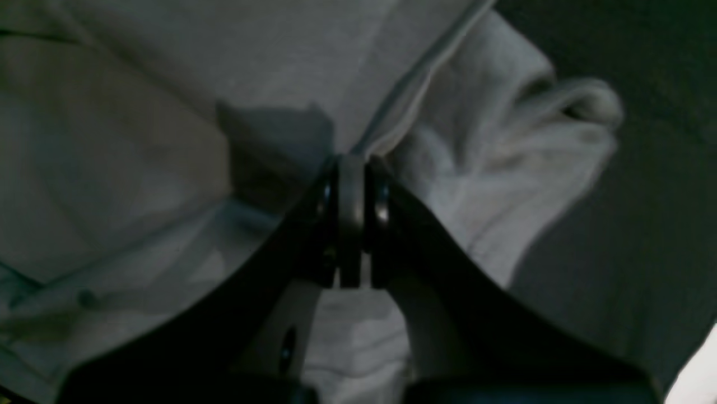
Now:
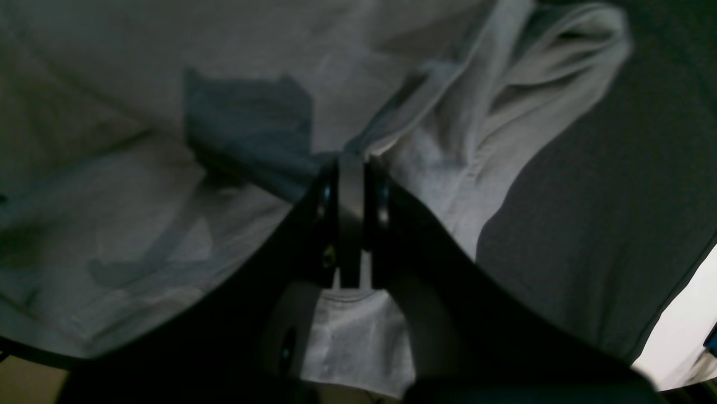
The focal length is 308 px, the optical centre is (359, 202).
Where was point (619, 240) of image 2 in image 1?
[639, 310]
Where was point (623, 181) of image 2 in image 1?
[637, 252]
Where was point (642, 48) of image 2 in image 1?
[645, 131]
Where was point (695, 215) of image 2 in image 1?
out of view
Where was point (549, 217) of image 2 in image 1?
[561, 289]
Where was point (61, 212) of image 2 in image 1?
[93, 295]
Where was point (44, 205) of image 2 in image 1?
[78, 288]
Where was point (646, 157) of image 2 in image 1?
[660, 229]
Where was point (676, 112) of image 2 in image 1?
[689, 186]
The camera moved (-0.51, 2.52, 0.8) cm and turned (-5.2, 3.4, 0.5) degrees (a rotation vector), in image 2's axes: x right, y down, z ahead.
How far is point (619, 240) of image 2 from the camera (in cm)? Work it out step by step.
Same point in image 1: (639, 310)
Lens distortion: small
Corrected for the turn = (639, 310) rotated by (5.2, -3.4, -0.5) degrees = (602, 273)
Parallax in y = 273 - 240 = 33 px
Pixels from centre = 273 - 202 = 71 px
Depth = (focal length * move down - pixels from centre * move ahead) / parallax = (308 * 2.52 - 71 * 0.8) / 33 = (776.16 - 56.8) / 33 = 719.36 / 33 = 21.8 cm
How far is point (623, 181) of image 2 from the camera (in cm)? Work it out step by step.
Same point in image 1: (637, 252)
Lens distortion: small
Corrected for the turn = (637, 252) rotated by (5.2, -3.4, -0.5) degrees = (603, 220)
Parallax in y = 220 - 181 = 39 px
Pixels from centre = 220 - 202 = 18 px
Depth = (focal length * move down - pixels from centre * move ahead) / parallax = (308 * 2.52 - 18 * 0.8) / 39 = (776.16 - 14.4) / 39 = 761.76 / 39 = 19.5 cm
